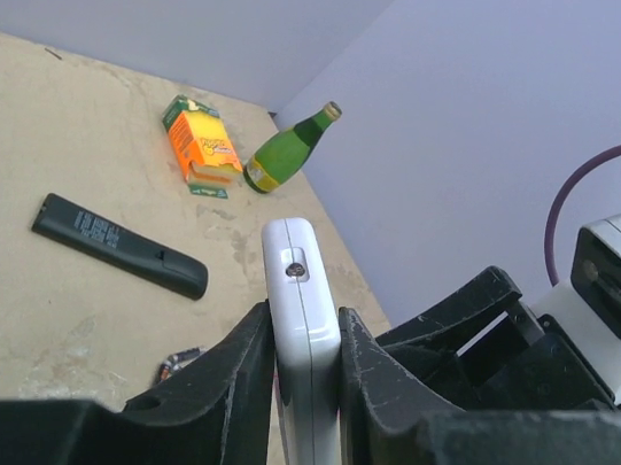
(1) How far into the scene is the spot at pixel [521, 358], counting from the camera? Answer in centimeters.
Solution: About 20.2 cm from the camera.
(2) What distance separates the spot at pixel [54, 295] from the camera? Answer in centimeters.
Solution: Looks like 40.3 cm.
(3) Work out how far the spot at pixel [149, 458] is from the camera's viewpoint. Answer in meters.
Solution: I'd estimate 0.046 m.
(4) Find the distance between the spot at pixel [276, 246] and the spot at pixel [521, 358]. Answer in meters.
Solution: About 0.140 m.
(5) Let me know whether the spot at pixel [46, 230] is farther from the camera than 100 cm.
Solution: no
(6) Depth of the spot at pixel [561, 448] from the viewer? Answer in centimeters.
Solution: 3.0 cm.
